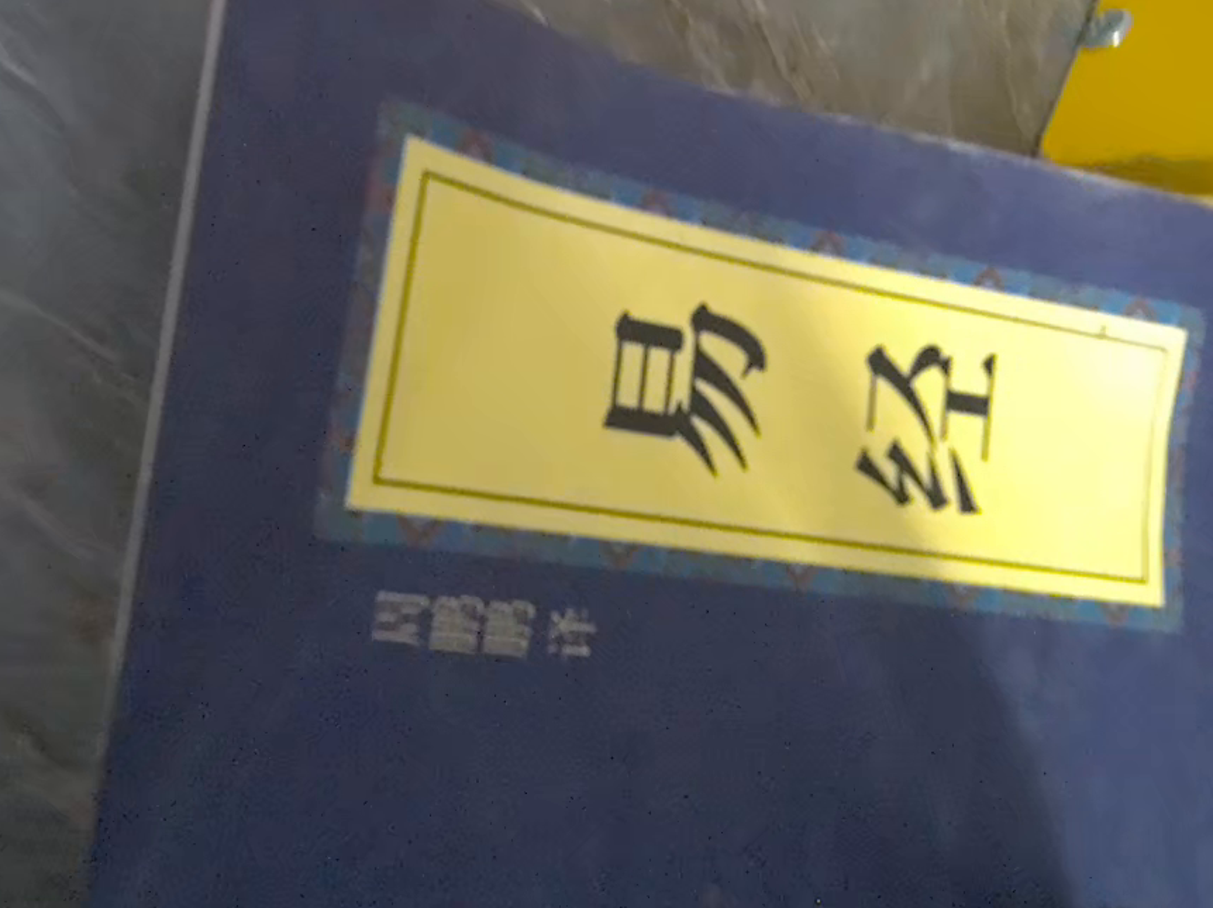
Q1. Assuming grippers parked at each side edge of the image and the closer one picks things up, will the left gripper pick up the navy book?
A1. No

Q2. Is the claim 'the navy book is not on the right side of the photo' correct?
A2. No

